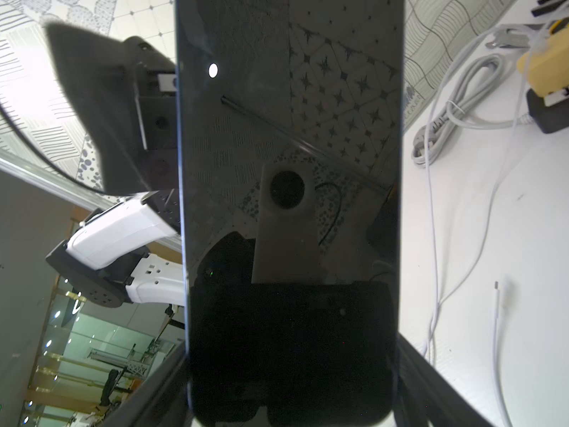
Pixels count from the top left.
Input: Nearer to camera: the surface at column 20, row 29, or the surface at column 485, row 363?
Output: The surface at column 485, row 363
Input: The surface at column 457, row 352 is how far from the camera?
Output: Around 9.8 inches
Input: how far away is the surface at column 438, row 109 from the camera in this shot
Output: Around 16.9 inches
